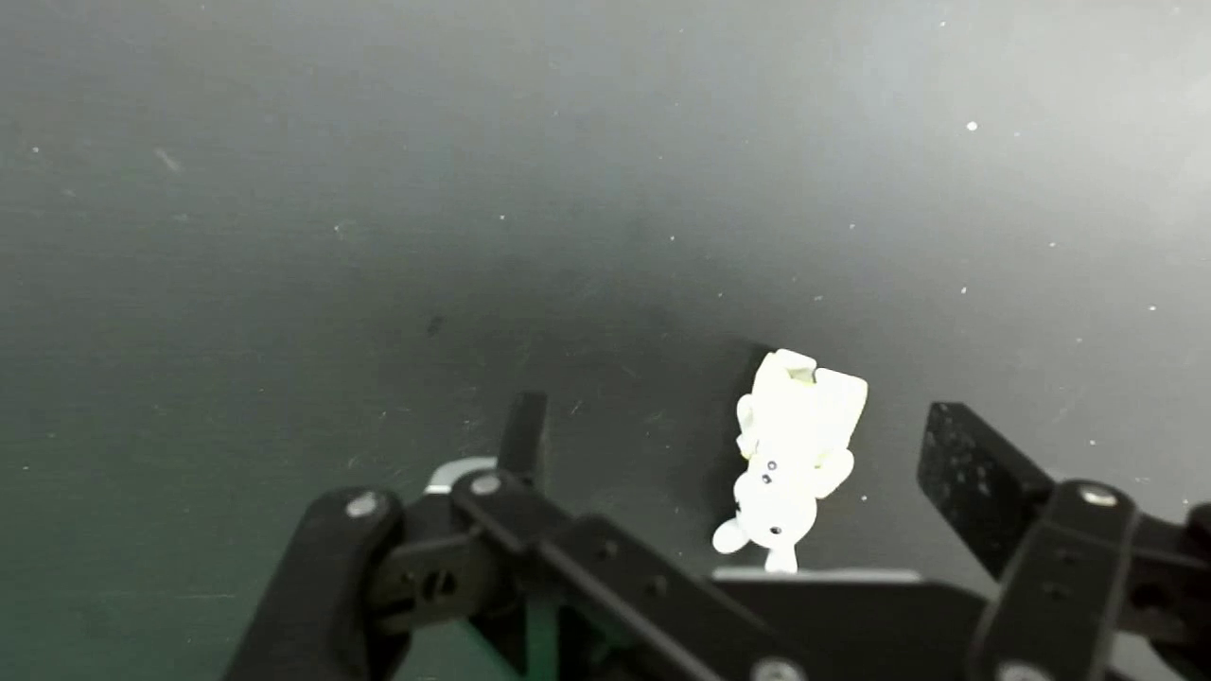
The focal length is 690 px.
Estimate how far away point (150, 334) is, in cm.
28.9
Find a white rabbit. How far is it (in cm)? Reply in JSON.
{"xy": [794, 425], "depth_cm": 25.6}
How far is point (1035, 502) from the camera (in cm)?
12.3
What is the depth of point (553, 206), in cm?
26.2
